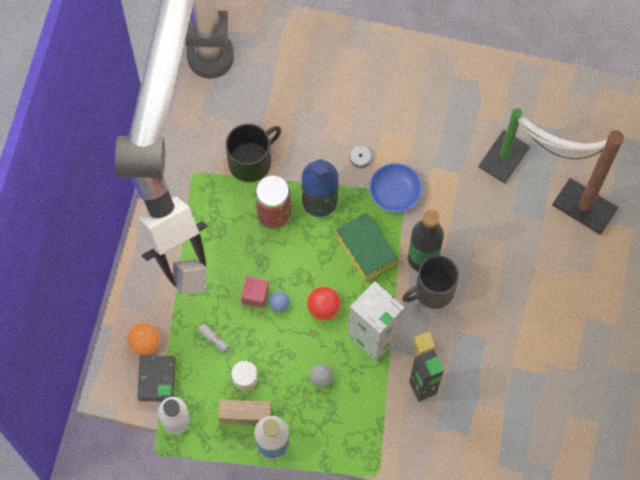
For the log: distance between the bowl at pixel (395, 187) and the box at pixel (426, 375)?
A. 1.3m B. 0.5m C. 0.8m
B. 0.5m
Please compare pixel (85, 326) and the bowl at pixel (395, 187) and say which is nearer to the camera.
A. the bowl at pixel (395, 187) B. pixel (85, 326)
A. the bowl at pixel (395, 187)
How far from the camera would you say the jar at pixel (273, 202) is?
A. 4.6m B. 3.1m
B. 3.1m
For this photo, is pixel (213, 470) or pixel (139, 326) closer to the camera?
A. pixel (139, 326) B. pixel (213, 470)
A. pixel (139, 326)
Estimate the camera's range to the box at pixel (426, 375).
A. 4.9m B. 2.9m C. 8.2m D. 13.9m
B. 2.9m
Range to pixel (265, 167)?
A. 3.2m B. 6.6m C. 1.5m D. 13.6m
A. 3.2m
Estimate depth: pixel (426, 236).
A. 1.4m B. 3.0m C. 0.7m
B. 3.0m
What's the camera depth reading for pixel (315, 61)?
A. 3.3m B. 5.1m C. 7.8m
A. 3.3m
